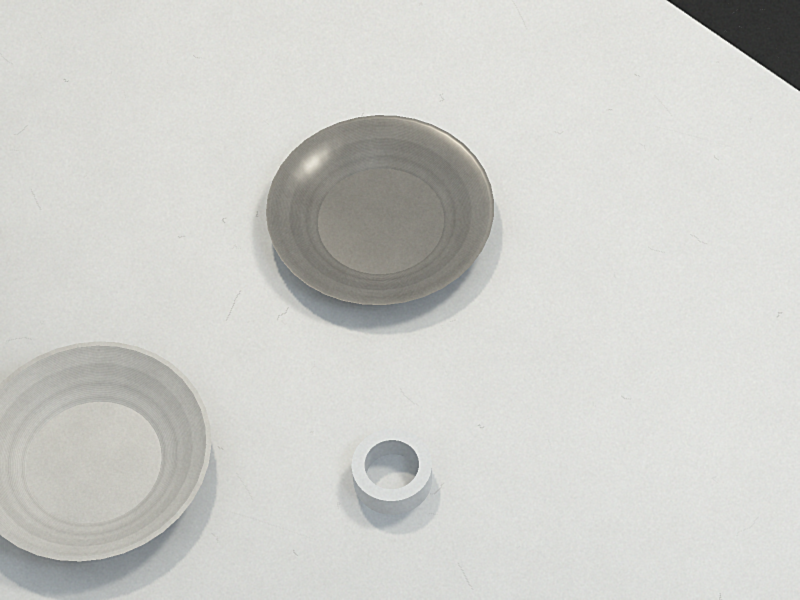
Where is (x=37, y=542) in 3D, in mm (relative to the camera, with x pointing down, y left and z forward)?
(139, 208, 1101)

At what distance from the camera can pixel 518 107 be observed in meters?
1.274

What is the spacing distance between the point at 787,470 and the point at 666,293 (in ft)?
0.454

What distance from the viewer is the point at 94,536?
1.110 m

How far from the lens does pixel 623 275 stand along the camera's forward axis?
3.950 ft

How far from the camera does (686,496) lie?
1.124 metres

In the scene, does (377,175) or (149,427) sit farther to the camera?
(377,175)

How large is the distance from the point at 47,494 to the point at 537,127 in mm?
399

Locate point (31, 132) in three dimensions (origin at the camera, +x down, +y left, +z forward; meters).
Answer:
(-0.111, 0.245, 1.275)

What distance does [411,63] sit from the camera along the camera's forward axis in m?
1.296

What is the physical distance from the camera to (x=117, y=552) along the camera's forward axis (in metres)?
1.092

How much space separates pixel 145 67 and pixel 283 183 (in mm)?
148

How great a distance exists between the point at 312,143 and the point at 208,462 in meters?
0.237

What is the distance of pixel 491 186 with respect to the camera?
1242 mm

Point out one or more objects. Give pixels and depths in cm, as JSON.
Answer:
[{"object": "plate", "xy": [98, 450], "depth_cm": 114.7}]

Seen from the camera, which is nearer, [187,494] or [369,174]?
[187,494]

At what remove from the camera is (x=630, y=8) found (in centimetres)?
131.5

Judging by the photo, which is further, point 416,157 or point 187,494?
point 416,157
